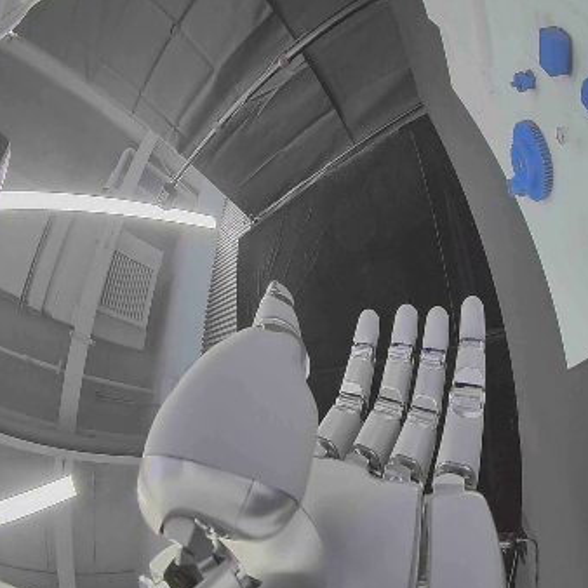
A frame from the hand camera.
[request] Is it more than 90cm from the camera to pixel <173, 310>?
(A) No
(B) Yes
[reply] B
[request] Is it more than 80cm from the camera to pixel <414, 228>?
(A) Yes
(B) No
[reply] B
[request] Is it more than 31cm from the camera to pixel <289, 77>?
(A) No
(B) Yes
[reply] B
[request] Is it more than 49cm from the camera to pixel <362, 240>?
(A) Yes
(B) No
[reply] A
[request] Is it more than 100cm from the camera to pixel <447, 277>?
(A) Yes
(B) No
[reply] B
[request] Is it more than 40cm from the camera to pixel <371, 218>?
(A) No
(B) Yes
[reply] B
